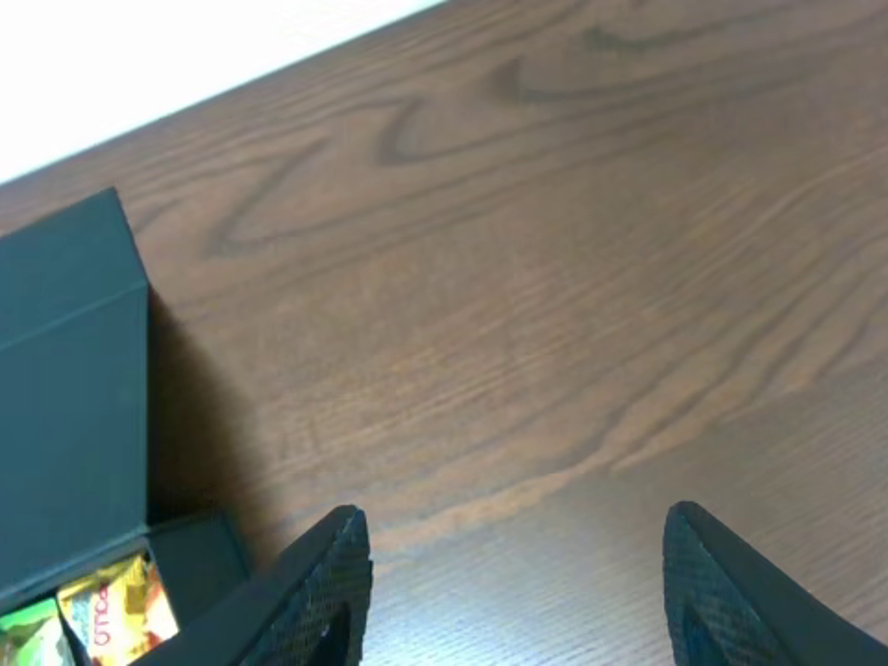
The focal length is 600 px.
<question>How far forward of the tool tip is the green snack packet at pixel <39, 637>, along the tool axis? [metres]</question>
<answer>Still 0.167 metres.</answer>
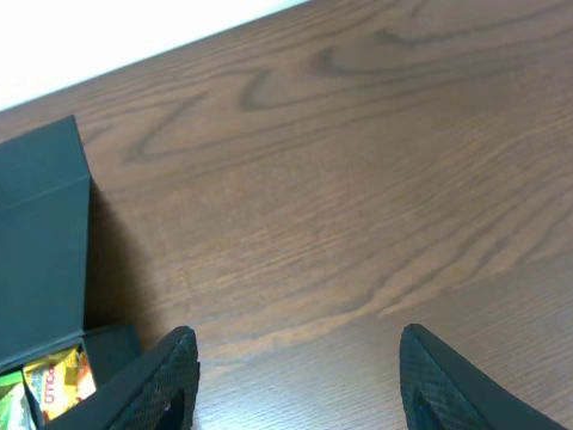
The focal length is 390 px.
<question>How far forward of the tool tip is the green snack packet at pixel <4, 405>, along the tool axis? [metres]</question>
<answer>Still 0.174 metres.</answer>
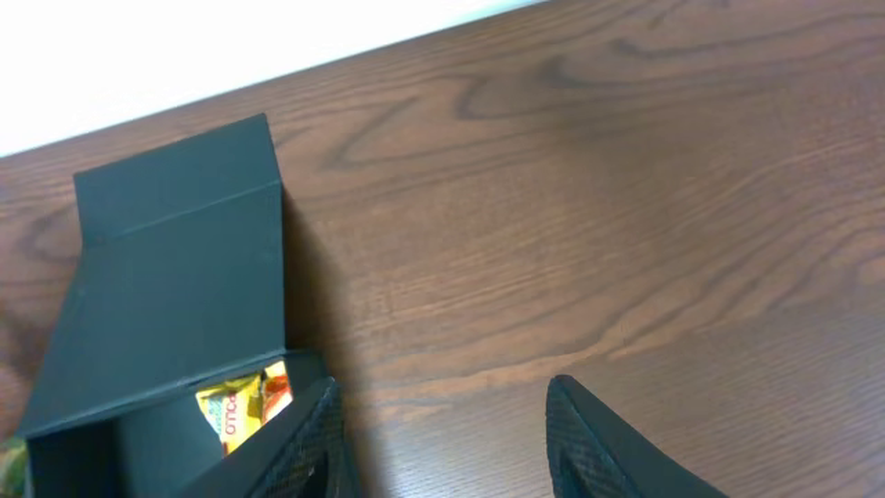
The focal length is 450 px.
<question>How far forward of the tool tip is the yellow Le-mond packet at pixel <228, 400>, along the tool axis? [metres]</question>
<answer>Still 0.204 metres.</answer>
